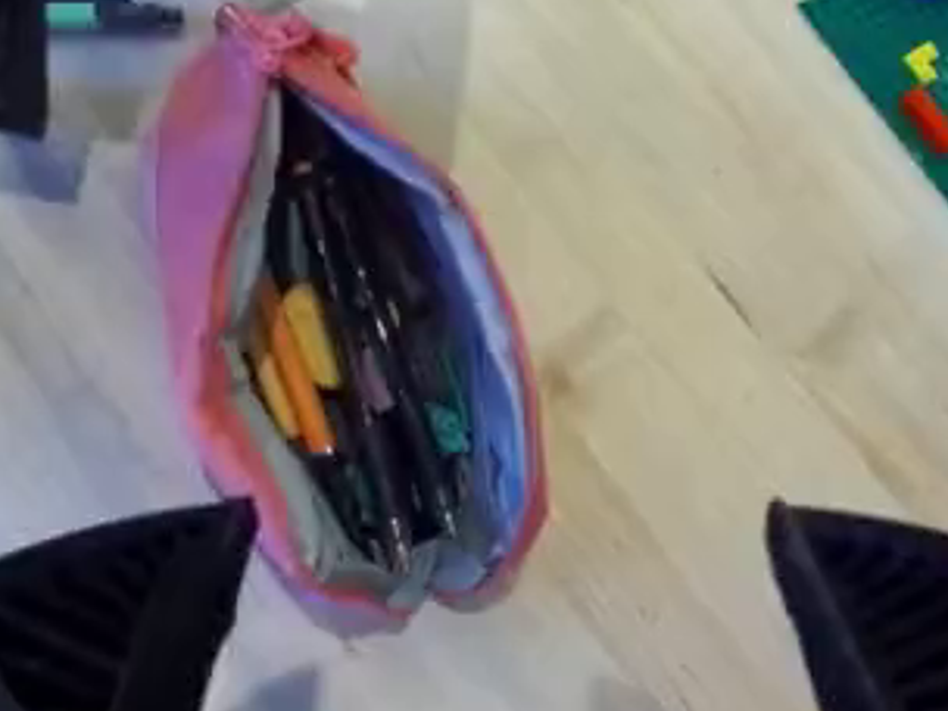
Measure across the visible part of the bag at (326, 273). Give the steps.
True size ≈ 20.4 cm
Edges: (254, 9), (417, 605)
Size in the image = √((417 - 254)² + (605 - 9)²) = 618 px
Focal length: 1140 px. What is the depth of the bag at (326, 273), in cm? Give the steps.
Depth = focal length · true size / size in the image = 1140 · 20.4 / 618 = 37.6 cm
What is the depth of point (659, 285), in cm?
47.3
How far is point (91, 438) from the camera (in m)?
0.418
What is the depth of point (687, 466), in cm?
45.5
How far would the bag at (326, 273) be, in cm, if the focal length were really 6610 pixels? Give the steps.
Depth = focal length · true size / size in the image = 6610 · 20.4 / 618 = 218.2 cm
